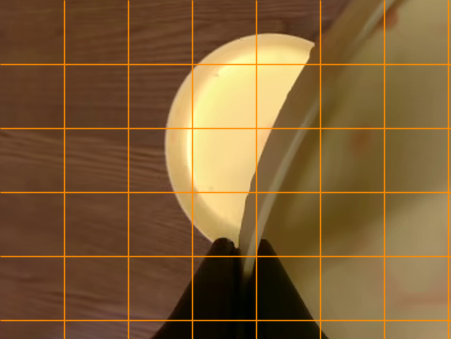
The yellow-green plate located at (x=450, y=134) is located 6.6 centimeters from the end effector's fingertips.
